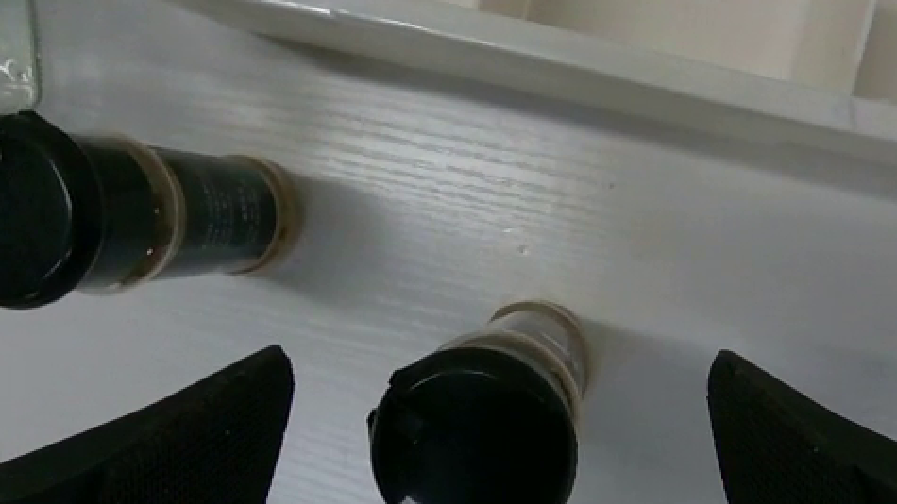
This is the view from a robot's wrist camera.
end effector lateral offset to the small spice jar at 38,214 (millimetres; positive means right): -93
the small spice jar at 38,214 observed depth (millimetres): 148
